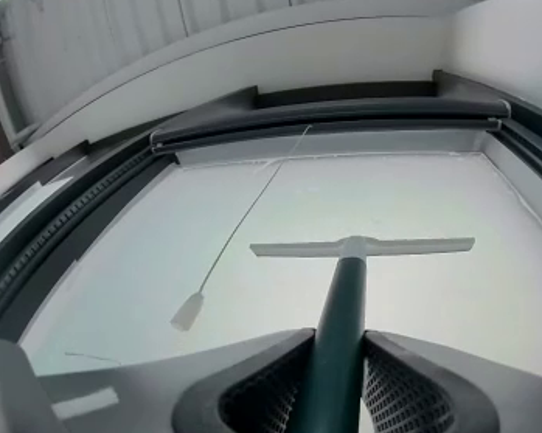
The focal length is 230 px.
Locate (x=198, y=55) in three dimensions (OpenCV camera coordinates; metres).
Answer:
(-0.444, -0.869, 1.184)

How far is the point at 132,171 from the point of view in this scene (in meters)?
0.53

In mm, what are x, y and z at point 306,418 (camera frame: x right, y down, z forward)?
(8, 68, 64)

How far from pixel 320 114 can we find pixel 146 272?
384 mm

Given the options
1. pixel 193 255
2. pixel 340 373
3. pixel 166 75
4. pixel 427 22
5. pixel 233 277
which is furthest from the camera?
pixel 166 75

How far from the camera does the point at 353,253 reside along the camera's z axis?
5.76 inches

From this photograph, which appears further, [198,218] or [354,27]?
[354,27]

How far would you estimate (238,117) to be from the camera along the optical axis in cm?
49.1

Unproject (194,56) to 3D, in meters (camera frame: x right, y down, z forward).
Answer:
(-0.464, -0.868, 1.197)

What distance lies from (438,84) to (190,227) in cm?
105.1

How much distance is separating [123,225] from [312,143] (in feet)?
1.36

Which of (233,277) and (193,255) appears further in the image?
(193,255)

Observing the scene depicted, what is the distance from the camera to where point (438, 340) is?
0.14 m

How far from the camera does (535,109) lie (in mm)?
214

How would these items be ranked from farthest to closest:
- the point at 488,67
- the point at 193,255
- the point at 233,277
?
the point at 488,67, the point at 193,255, the point at 233,277

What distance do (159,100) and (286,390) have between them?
173.4 cm

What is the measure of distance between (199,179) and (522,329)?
23.76 inches

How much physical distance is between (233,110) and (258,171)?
0.61 meters

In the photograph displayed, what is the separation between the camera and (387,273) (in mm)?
214

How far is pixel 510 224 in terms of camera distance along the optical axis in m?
0.20

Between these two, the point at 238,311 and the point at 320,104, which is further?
the point at 320,104

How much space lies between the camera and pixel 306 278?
0.24 metres

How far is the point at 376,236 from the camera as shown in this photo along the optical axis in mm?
259
